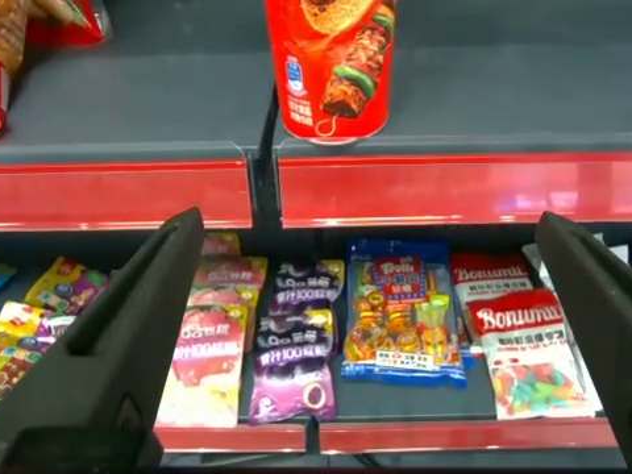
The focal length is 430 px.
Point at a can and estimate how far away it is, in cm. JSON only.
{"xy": [331, 33], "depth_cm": 19.9}
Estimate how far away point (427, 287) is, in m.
0.626
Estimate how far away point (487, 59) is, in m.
0.308
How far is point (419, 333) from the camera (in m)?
0.579
